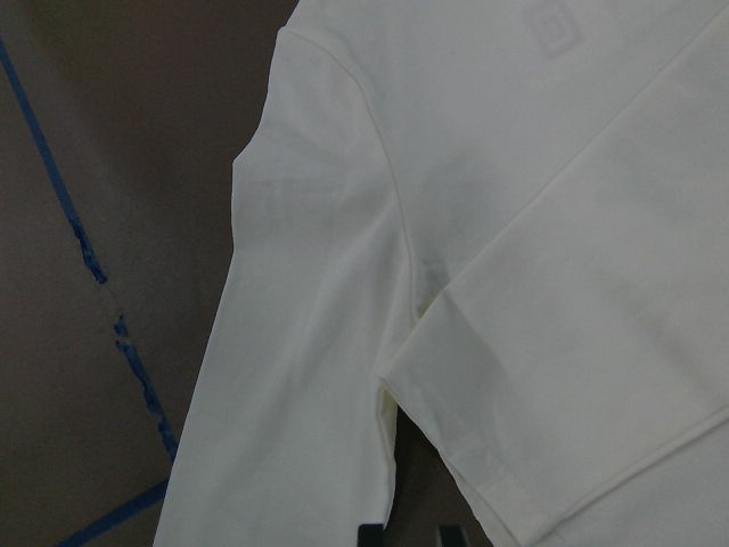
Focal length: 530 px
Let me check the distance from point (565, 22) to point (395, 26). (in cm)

About 8.9 cm.

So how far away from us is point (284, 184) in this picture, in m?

I'd estimate 0.314 m.

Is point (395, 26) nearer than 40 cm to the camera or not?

yes

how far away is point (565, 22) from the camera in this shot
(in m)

0.257 m from the camera.

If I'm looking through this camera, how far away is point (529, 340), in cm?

Point (529, 340) sits about 25.6 cm away.

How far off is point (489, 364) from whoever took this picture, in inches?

Roughly 10.3 in from the viewpoint.

